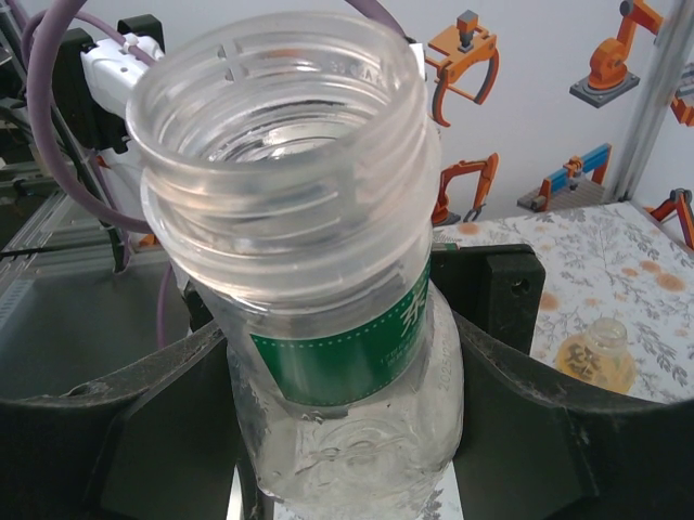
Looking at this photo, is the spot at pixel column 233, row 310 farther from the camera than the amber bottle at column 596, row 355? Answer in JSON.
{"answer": false}
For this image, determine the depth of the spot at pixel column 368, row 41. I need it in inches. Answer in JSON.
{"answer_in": 3.7}
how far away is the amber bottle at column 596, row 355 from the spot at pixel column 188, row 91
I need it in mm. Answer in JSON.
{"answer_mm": 379}
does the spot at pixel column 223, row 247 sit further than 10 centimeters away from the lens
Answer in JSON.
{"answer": false}
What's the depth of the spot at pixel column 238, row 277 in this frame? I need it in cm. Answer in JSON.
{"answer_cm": 7.8}
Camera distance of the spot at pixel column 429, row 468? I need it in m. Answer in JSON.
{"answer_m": 0.105}
